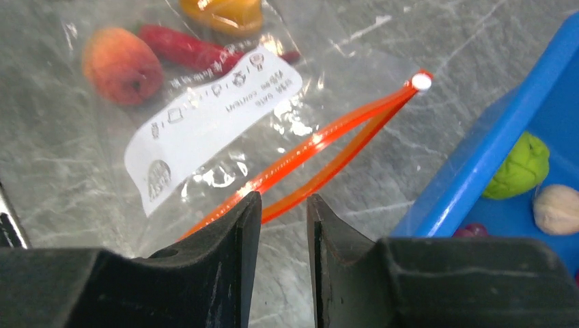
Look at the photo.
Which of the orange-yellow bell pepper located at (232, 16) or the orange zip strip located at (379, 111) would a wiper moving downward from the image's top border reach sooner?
the orange-yellow bell pepper
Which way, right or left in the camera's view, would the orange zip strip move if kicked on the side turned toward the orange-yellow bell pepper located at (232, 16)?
right
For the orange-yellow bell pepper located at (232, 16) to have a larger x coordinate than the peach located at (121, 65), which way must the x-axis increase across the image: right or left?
right
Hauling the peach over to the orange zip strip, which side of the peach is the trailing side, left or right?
left
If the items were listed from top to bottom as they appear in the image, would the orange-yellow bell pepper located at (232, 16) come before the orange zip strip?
yes
